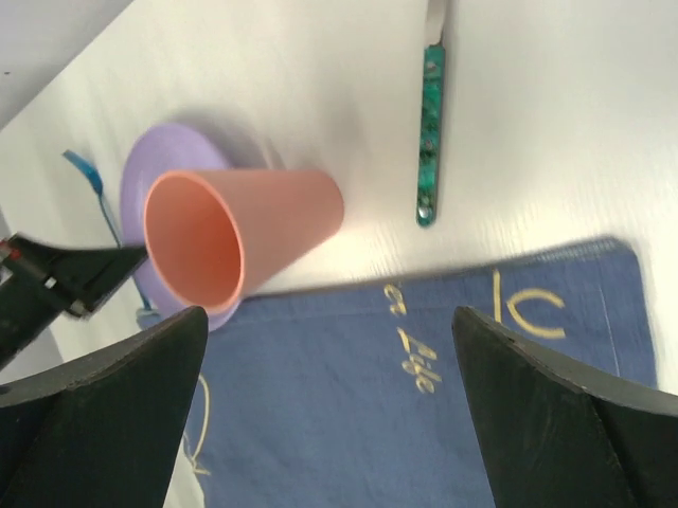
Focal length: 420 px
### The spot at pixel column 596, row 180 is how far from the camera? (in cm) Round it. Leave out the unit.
23

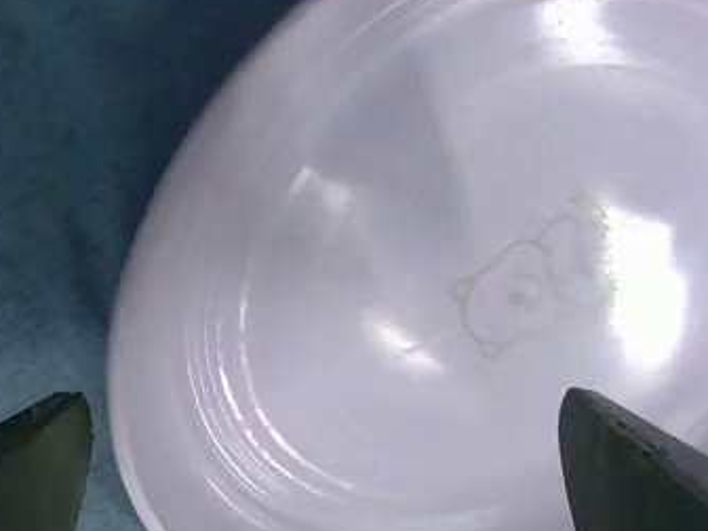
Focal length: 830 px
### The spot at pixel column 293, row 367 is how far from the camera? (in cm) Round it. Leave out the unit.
18

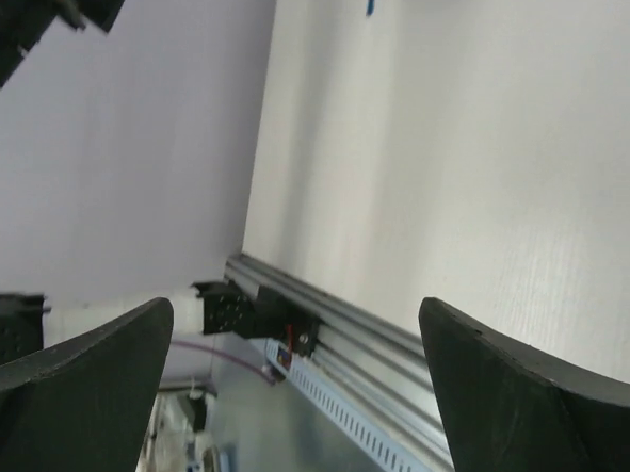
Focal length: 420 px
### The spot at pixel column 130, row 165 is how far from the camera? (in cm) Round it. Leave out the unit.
81

